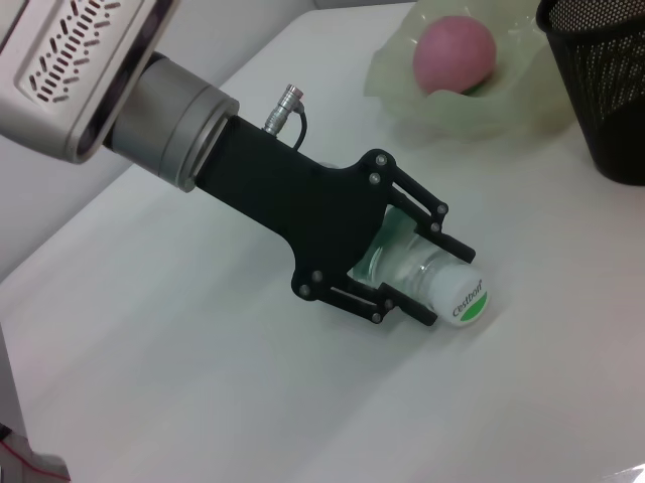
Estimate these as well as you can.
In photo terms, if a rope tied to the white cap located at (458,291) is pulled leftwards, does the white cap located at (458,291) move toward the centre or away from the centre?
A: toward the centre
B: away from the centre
A
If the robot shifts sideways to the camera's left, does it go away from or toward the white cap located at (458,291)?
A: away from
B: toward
A
